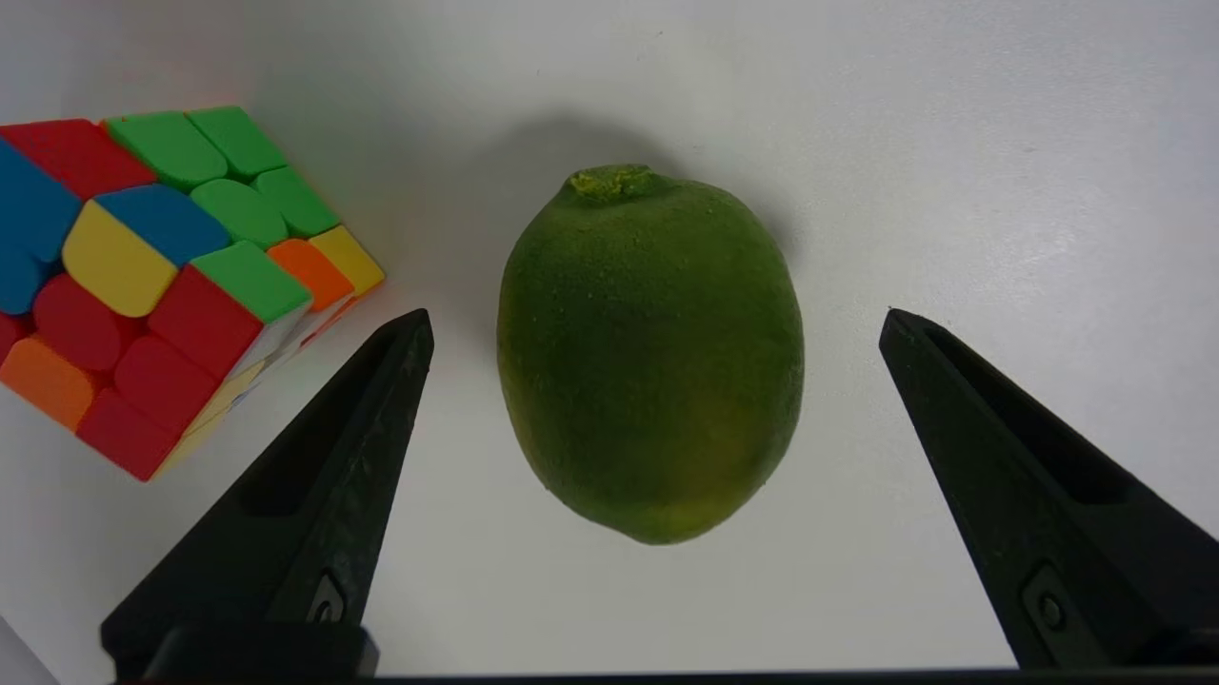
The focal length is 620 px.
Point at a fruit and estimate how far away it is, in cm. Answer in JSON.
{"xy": [650, 351], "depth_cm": 10.7}
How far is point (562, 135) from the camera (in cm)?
15.6
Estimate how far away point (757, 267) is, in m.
0.115
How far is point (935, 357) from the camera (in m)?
0.104
